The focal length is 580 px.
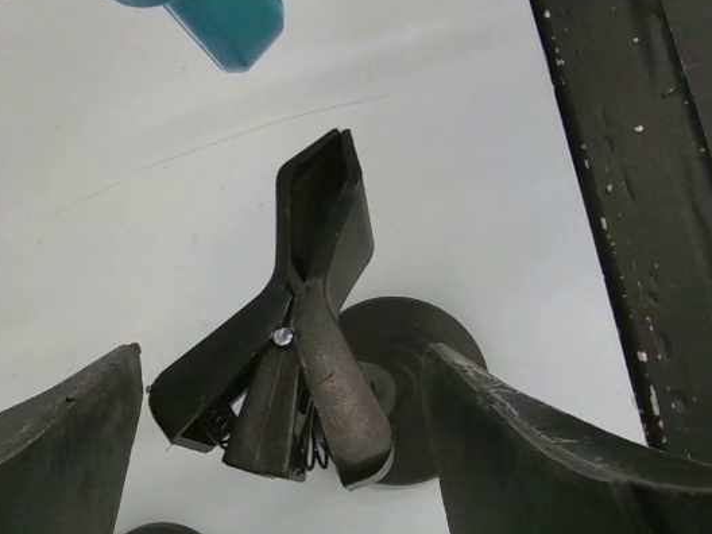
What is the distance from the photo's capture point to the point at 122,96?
422 mm

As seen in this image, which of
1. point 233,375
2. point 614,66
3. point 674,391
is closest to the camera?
point 233,375

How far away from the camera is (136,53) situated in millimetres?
426

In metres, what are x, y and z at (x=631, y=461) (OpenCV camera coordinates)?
(0.035, 0.025, 0.078)

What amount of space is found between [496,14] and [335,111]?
11.7 centimetres

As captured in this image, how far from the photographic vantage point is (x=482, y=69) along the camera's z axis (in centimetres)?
37.9

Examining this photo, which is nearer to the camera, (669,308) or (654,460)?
(654,460)

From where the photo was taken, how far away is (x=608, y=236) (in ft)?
1.139

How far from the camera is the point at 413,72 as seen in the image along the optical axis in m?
0.386

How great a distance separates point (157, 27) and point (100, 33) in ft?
0.163

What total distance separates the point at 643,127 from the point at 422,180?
12.6 cm

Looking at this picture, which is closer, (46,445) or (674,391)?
(46,445)

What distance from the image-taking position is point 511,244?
1.168ft

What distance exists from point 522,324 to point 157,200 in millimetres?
256

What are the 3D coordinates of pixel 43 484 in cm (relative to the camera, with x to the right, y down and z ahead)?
(-4.8, 3.3, 8.2)

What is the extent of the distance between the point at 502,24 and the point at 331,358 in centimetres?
33.0

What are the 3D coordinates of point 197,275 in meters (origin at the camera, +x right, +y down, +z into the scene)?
(-0.108, 0.006, 0.385)

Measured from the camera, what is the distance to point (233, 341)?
119 millimetres

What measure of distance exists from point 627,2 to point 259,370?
1.163 ft

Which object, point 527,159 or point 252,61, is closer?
point 252,61

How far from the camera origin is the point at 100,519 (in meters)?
0.107

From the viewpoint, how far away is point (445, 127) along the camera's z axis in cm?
37.6

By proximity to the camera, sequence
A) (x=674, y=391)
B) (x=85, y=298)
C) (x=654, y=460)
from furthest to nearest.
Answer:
(x=85, y=298) > (x=674, y=391) > (x=654, y=460)
